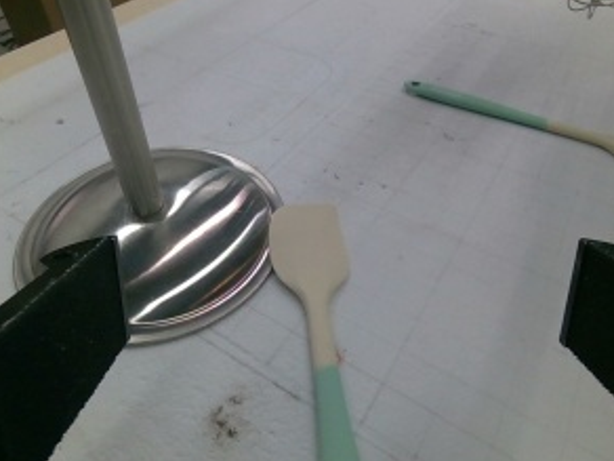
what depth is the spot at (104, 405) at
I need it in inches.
7.5 inches.

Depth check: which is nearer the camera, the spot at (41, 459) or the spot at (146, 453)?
The spot at (41, 459).

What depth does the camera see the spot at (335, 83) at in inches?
14.8 inches.

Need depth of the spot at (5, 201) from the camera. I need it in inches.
10.8 inches.

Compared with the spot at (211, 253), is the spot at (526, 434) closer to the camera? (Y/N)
Y.

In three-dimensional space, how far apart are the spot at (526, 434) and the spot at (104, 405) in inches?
6.9 inches.

